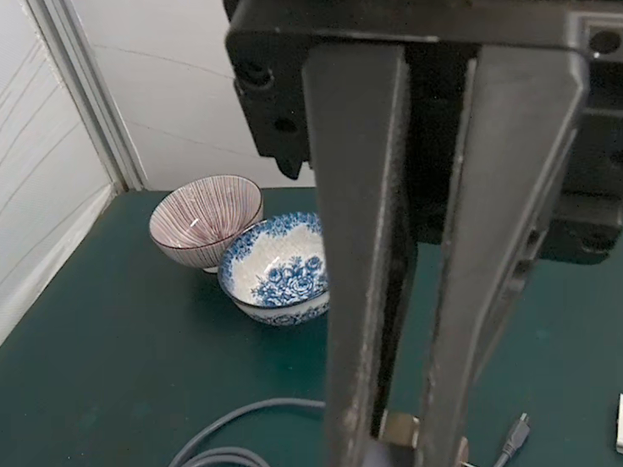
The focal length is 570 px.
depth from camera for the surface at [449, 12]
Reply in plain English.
9.9 centimetres.
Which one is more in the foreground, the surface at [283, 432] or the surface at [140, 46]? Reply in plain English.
The surface at [283, 432] is in front.
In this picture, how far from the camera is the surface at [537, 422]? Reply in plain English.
Depth: 39.2 centimetres.
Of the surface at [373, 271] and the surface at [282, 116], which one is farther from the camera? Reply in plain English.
The surface at [282, 116] is the farther one.
